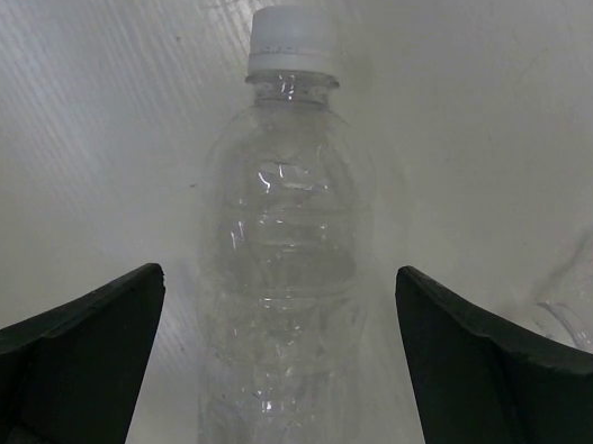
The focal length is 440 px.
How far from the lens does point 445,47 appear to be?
18.5 cm

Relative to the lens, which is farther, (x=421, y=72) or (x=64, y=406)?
(x=421, y=72)

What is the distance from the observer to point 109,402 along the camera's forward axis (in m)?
0.109

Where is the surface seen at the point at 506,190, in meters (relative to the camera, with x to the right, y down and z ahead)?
(0.096, -0.014, 0.200)

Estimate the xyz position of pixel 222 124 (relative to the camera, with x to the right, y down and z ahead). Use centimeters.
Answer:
(-3.1, -4.1, 18.5)

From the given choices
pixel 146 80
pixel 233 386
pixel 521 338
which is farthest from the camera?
pixel 233 386

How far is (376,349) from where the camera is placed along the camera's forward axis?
0.696ft

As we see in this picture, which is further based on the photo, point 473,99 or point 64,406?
point 473,99

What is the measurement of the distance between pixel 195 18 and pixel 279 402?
17.1 cm

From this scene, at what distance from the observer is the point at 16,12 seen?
0.170 metres

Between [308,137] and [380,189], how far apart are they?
4.0 centimetres

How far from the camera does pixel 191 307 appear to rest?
0.201 m

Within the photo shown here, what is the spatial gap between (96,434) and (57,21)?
0.506ft

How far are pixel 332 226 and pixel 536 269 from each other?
102 mm

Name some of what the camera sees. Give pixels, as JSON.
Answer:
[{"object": "clear white-capped bottle", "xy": [282, 255]}]

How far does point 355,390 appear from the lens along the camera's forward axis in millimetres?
216

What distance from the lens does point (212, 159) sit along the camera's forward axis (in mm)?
188

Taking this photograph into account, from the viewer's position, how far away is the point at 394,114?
189mm
